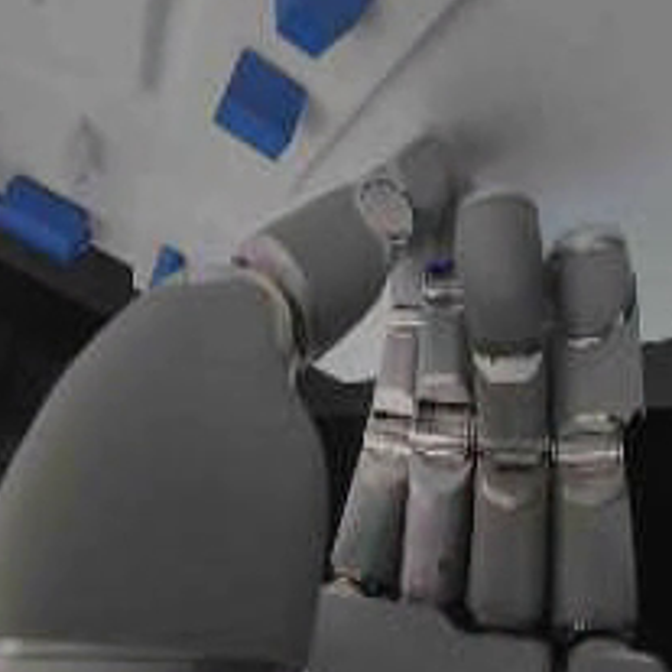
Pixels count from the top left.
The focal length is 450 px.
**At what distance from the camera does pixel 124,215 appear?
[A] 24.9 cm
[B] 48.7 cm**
A

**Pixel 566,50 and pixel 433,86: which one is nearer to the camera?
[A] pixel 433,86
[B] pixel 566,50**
B

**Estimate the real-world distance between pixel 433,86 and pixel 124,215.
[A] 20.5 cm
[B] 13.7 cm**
A

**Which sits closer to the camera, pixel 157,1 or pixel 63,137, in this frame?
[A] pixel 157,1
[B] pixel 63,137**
A

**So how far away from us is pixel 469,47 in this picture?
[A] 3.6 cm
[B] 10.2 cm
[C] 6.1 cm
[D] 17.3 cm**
B

